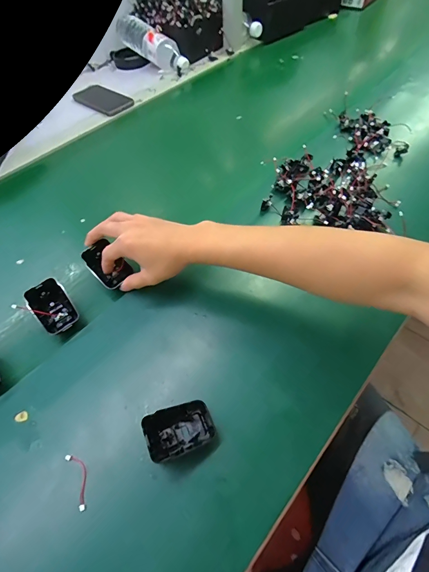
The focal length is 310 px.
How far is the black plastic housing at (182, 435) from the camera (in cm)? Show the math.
Edges: (146, 441), (212, 420)
True span parallel to the image plane: about 6.9 cm
Apparent span = sqrt((212 - 146)^2 + (441 - 420)^2) = 69 px
Depth = focal length * true span / apparent span = 310 * 6.9 / 69 = 31.0 cm
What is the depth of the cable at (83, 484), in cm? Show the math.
Edges: (68, 454), (84, 511)
True span parallel to the image plane: about 5.8 cm
Apparent span = sqrt((84 - 68)^2 + (511 - 454)^2) = 59 px
Depth = focal length * true span / apparent span = 310 * 5.8 / 59 = 30.5 cm
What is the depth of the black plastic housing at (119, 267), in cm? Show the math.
Edges: (85, 249), (119, 287)
True span parallel to the image plane: about 7.0 cm
Apparent span = sqrt((119 - 85)^2 + (287 - 249)^2) = 51 px
Depth = focal length * true span / apparent span = 310 * 7.0 / 51 = 42.5 cm
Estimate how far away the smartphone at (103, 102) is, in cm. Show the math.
Edges: (72, 94), (134, 104)
True span parallel to the image plane: about 14.9 cm
Apparent span = sqrt((134 - 72)^2 + (104 - 94)^2) = 63 px
Depth = focal length * true span / apparent span = 310 * 14.9 / 63 = 73.3 cm
